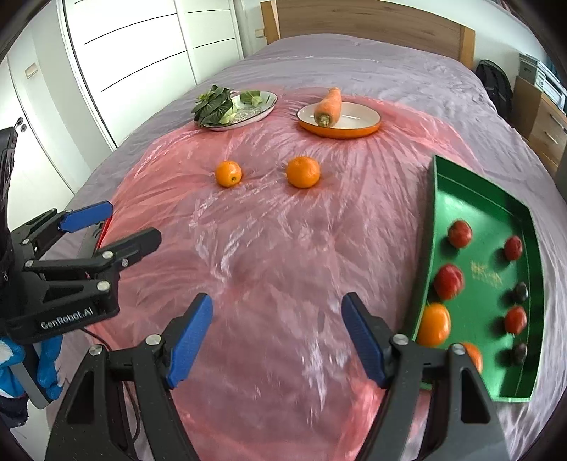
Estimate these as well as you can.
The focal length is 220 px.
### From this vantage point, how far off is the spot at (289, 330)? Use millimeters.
I'd say 173 mm.

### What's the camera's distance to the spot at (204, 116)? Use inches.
It's 16.3 in away.

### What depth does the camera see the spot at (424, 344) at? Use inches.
Around 5.5 in.

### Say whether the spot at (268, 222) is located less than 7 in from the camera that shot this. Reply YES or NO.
NO.

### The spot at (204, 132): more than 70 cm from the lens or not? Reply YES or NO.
NO.

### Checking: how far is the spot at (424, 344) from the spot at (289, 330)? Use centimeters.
Somewhere around 12.1 cm.

